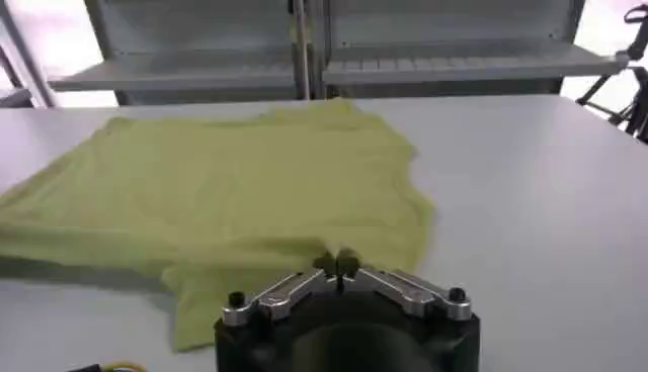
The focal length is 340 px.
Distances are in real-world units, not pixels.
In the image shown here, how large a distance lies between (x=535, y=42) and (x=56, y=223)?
1505 millimetres

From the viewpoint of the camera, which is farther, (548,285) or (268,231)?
(268,231)

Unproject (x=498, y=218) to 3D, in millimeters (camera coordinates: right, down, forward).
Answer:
(175, 27, 342)

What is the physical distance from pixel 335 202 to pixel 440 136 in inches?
9.05

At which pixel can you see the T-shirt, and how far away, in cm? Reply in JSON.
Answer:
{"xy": [222, 186], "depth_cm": 41.3}

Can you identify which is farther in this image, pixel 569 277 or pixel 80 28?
pixel 80 28

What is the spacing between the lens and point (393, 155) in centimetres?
45.5

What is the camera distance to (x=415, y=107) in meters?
0.60

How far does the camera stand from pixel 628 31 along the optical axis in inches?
48.66

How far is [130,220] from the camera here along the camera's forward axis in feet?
1.18

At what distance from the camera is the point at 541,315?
0.811 ft

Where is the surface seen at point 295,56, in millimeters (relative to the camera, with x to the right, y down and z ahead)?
(-95, -392, 961)

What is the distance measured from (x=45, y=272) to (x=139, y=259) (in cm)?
10.4

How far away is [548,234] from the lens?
0.32 metres

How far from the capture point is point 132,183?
1.404ft

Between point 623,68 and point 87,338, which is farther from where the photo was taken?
point 623,68

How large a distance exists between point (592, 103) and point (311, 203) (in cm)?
154.8

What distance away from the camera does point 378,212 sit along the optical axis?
0.36 metres
